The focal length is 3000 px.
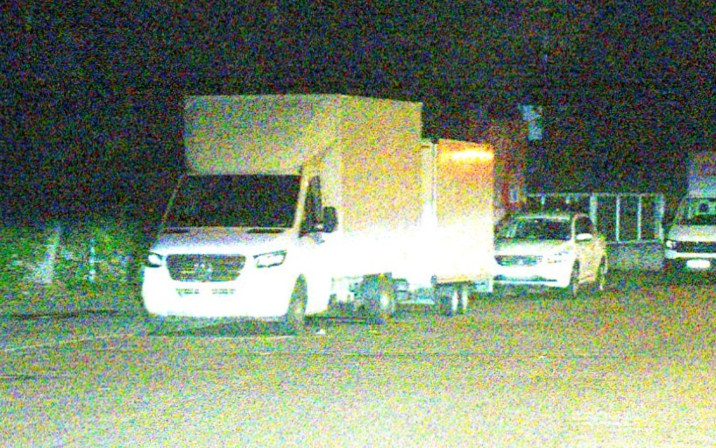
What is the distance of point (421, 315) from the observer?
43.2 meters

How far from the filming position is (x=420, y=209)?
4274 centimetres

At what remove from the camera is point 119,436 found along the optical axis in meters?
21.7

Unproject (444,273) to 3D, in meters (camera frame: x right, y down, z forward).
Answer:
(1.31, 0.73, 45.14)

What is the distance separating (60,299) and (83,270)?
2.45 ft

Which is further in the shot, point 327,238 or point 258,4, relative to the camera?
point 258,4

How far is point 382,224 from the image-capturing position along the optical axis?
40884 mm

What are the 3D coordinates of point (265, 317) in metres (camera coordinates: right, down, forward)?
(-1.16, 1.18, 37.80)

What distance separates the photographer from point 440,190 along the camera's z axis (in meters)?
43.9

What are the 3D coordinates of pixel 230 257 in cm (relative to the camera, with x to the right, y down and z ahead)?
(-161, 42, 3812)

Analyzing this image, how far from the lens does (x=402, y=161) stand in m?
41.8

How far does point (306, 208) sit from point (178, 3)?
504 centimetres

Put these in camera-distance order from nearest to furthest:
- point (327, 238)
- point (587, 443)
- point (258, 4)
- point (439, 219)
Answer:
1. point (587, 443)
2. point (327, 238)
3. point (439, 219)
4. point (258, 4)

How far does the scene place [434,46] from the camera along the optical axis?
55913 mm

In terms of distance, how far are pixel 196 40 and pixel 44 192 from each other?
133 inches

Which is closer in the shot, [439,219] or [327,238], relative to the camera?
[327,238]

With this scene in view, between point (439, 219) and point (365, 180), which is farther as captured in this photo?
point (439, 219)

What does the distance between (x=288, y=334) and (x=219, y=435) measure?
1622cm

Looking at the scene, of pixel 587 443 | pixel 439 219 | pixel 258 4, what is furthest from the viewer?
pixel 258 4

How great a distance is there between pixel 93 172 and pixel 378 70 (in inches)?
582

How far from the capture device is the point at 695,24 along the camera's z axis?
79.9 m

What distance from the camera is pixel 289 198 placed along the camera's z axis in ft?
129

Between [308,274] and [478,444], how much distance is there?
16.8m
